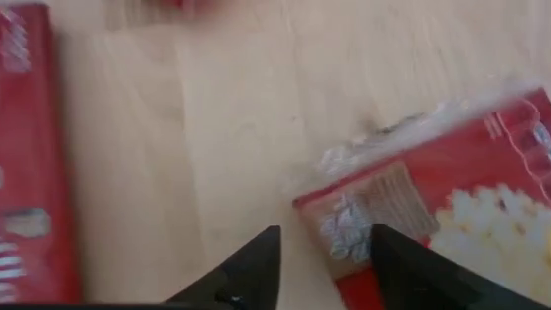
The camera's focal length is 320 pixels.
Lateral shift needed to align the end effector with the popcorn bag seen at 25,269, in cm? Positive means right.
-10.9

